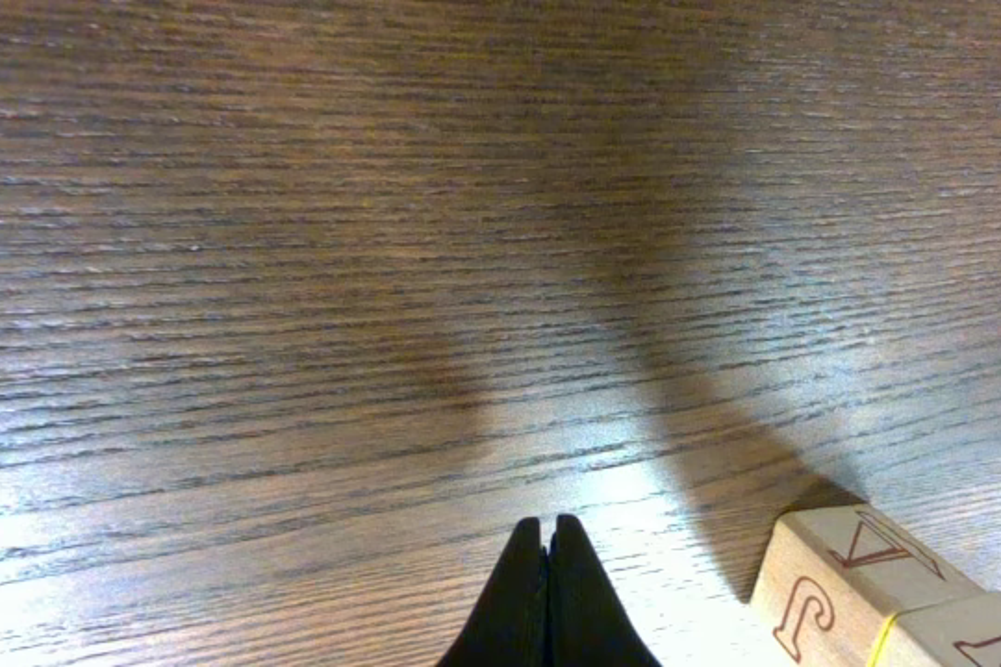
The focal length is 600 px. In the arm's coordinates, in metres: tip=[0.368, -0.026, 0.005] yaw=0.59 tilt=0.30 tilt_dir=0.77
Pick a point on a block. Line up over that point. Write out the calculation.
Block: pixel (851, 573)
Spot straight below the gripper: (523, 485)
Error right in the picture ≈ 0.063 m
Error up in the picture ≈ -0.021 m
Picture right, in the arm's axes = (cos(yaw), sin(yaw)) = (cos(0.59), sin(0.59)) = (0.831, 0.556)
Picture up, in the arm's axes = (-sin(yaw), cos(yaw)) = (-0.556, 0.831)
Move = error right * picture right + error up * picture up = 0.063 * (0.831, 0.556) + (-0.021) * (-0.556, 0.831) = (0.064, 0.018) m
Goal = tip + move = (0.368, -0.026) + (0.064, 0.018) = (0.432, -0.008) m
Length of the move = sqrt(0.064^2 + 0.018^2) = 0.066 m
Lined up already (within 0.02 m)? 0.066 >= 0.02, so no
